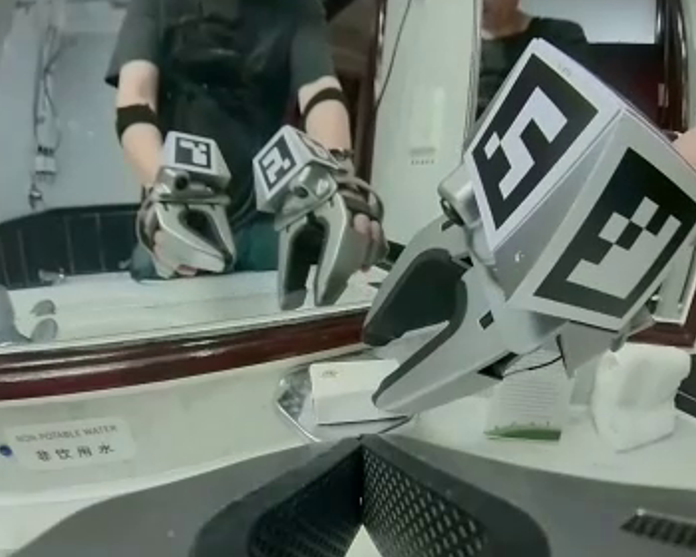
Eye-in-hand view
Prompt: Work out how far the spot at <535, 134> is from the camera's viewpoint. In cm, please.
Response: Roughly 8.1 cm.

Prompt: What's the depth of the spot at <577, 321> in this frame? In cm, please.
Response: Roughly 9.0 cm.

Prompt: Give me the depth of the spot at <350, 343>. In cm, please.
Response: Roughly 26.2 cm.

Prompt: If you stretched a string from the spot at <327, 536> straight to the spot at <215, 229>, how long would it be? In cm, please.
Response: Roughly 35.1 cm.

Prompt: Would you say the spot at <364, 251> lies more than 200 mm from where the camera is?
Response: Yes.

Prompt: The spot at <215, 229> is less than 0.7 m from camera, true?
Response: Yes.

